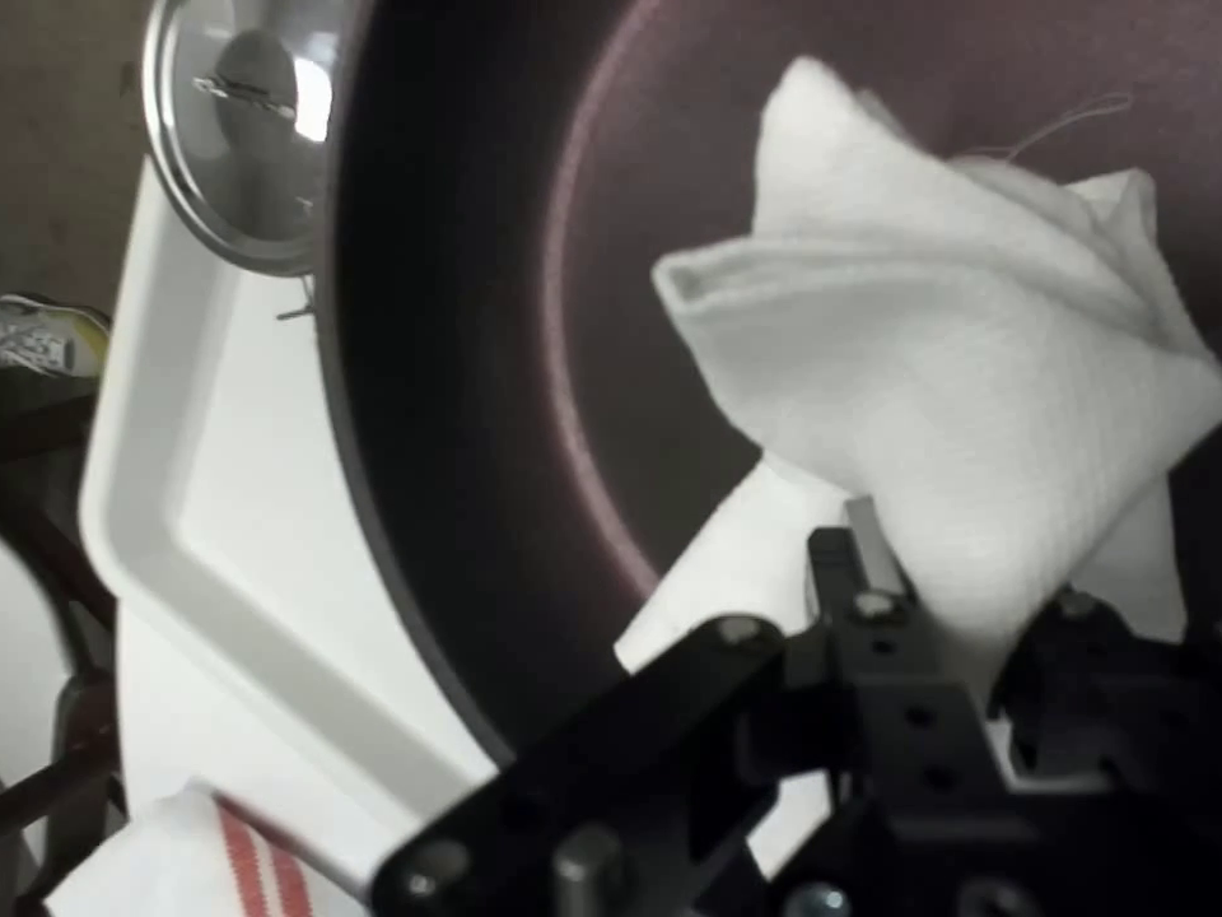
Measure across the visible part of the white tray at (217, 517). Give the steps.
Physical size: about 20.2 cm
Opposite edges: (127, 249), (341, 788)
Size in pixels = sqrt((341 - 127)^2 + (788 - 249)^2) = 580 px
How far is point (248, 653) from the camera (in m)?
0.355
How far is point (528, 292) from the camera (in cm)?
27.7
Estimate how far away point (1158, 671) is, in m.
0.115
